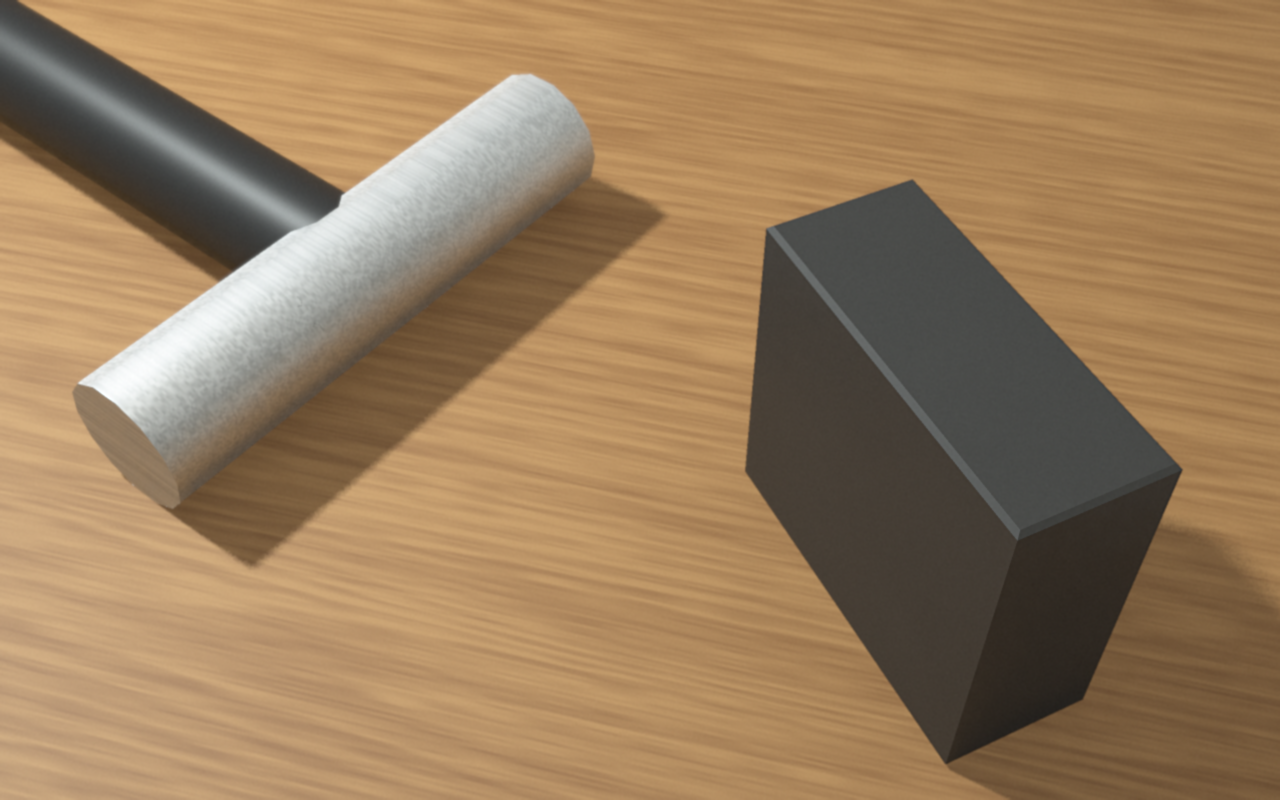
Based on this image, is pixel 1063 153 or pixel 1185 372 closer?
pixel 1185 372

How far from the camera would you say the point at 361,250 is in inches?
10.79

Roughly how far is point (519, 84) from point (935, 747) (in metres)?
0.155

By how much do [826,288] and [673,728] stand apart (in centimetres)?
7.4

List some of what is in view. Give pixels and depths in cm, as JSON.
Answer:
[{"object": "box", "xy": [945, 465], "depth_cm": 19.9}]

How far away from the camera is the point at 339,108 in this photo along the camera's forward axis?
342 millimetres

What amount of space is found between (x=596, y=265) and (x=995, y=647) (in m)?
0.130

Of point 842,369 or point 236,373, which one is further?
point 236,373

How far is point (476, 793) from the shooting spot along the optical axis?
0.230 metres

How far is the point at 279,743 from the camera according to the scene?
0.773ft

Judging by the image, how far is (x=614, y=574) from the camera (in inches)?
10.11

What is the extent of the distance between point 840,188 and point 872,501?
0.382 feet

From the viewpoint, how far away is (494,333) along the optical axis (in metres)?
0.295

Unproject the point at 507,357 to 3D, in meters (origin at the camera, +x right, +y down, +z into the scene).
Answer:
(-0.026, -0.008, 0.290)

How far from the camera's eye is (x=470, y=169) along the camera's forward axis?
289 mm

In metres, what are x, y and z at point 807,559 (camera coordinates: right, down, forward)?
(0.029, 0.027, 0.257)

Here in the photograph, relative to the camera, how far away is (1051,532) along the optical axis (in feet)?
0.628

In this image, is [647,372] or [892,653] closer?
[892,653]
